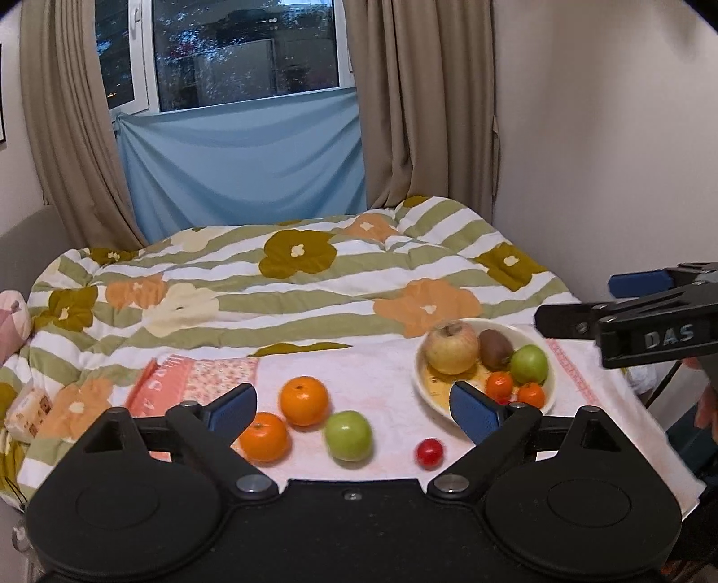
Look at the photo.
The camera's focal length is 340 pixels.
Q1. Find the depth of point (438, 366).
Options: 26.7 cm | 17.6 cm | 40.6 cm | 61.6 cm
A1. 40.6 cm

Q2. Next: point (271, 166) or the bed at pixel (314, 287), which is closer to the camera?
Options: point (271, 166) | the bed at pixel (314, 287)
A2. the bed at pixel (314, 287)

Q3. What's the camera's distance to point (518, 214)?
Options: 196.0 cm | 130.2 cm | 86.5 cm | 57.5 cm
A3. 130.2 cm

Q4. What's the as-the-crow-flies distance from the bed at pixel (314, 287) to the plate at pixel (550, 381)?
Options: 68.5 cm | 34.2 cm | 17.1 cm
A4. 68.5 cm

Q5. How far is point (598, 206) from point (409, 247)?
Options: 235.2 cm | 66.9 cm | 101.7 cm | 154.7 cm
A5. 66.9 cm

